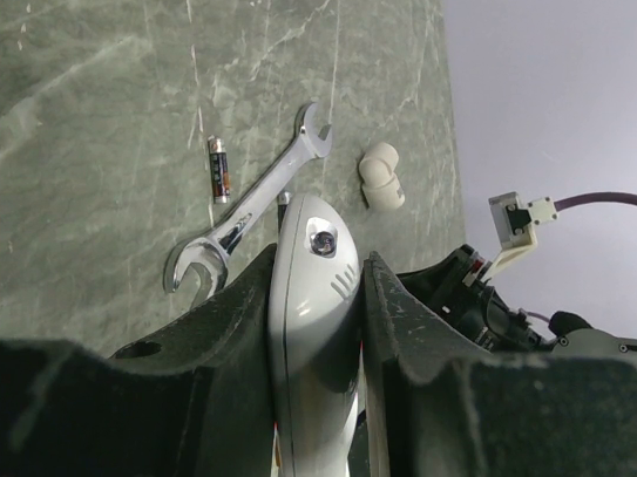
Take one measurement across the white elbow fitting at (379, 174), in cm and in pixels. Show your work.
Actual span ≈ 6.8 cm
Endpoints: (375, 144), (385, 210)
Span in the image = √((385 - 375)² + (210 - 144)²) = 67 px
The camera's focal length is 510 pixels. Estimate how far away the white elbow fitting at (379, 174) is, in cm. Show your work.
Depth = focal length × actual span / span in the image = 510 × 6.8 / 67 = 51.8 cm
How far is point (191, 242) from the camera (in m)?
0.31
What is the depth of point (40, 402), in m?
0.03
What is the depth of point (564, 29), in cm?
79.1
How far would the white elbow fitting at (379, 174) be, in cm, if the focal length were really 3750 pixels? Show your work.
Depth = focal length × actual span / span in the image = 3750 × 6.8 / 67 = 380.6 cm
